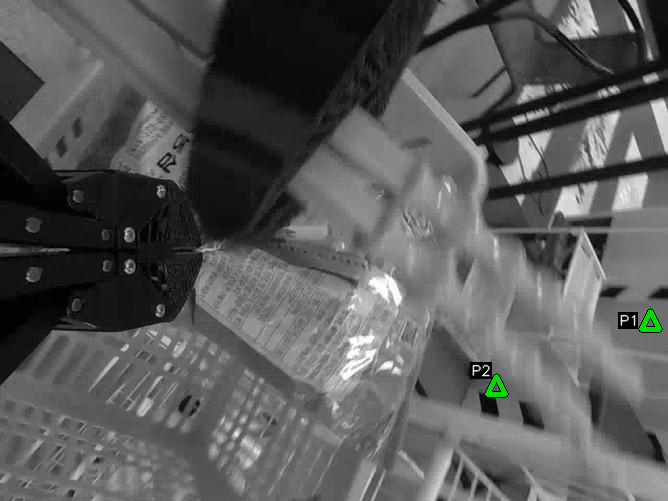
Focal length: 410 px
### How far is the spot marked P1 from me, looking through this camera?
162 centimetres.

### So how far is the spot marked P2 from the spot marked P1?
Somewhere around 67 centimetres.

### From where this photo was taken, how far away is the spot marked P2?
Maybe 185 centimetres.

